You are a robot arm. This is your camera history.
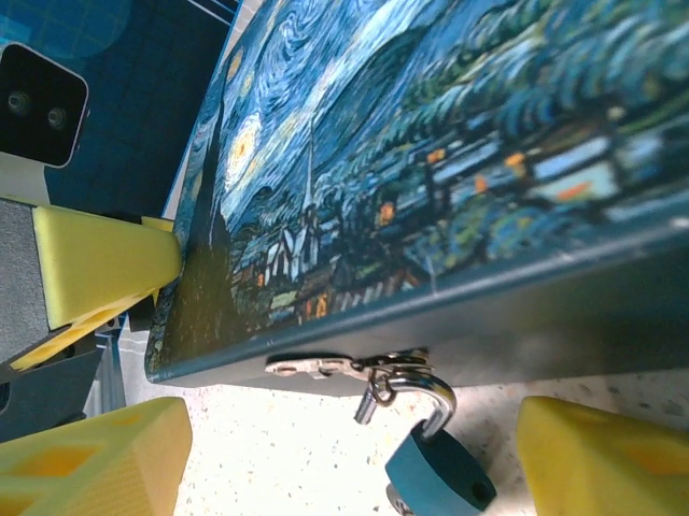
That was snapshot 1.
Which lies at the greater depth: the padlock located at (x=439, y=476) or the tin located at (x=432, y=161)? The padlock.
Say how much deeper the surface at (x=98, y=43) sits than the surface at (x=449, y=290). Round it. Roughly 52 cm.
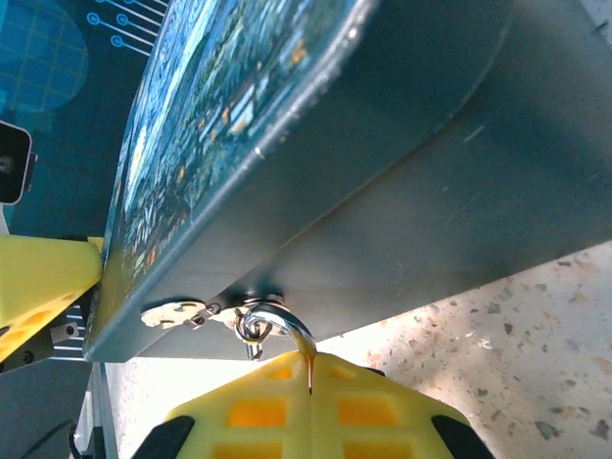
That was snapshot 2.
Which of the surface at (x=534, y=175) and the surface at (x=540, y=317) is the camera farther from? The surface at (x=540, y=317).
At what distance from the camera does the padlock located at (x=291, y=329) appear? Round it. Roughly 9 cm.
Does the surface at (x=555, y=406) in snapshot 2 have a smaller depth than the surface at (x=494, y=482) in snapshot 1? Yes.
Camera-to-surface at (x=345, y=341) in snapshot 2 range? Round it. Roughly 13 cm.
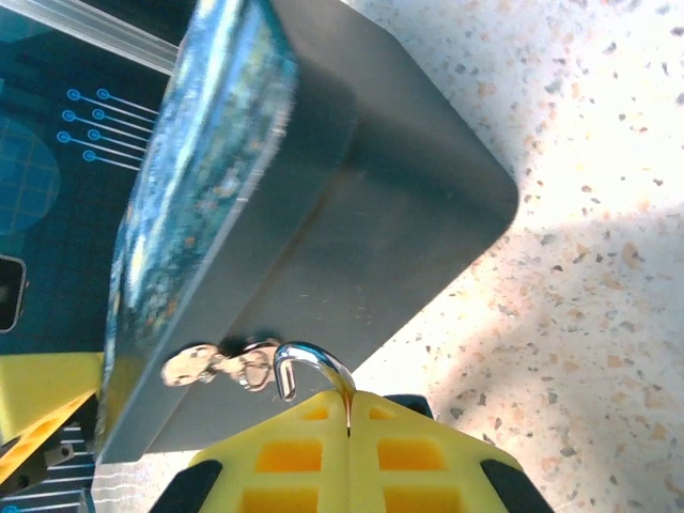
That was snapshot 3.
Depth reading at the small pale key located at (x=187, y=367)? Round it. Roughly 12 cm.
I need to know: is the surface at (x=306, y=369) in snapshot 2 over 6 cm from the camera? Yes.
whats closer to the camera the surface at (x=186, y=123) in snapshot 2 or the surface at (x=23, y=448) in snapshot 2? The surface at (x=186, y=123) in snapshot 2.
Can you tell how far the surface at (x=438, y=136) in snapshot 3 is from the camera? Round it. Roughly 10 cm.
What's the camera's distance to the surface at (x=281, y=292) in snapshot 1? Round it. Roughly 8 cm.
